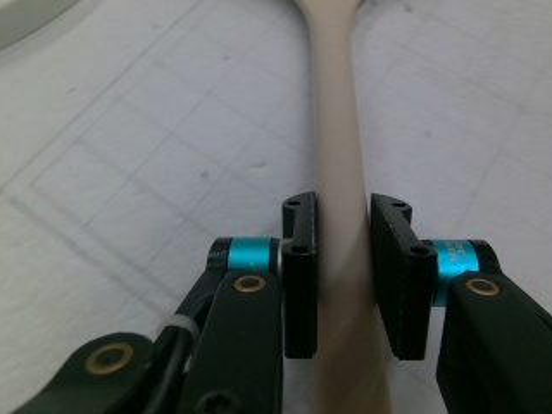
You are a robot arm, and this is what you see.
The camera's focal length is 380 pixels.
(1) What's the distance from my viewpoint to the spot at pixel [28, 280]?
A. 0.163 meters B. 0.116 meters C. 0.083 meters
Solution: B. 0.116 meters
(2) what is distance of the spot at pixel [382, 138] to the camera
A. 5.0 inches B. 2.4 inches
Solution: A. 5.0 inches
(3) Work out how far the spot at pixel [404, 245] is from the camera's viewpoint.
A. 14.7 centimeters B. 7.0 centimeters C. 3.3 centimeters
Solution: B. 7.0 centimeters
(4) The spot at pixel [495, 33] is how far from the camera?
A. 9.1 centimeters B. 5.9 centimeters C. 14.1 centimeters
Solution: C. 14.1 centimeters
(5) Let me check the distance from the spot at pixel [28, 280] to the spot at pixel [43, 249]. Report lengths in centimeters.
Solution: 1.0 centimeters
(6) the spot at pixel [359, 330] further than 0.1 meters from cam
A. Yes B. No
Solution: B. No
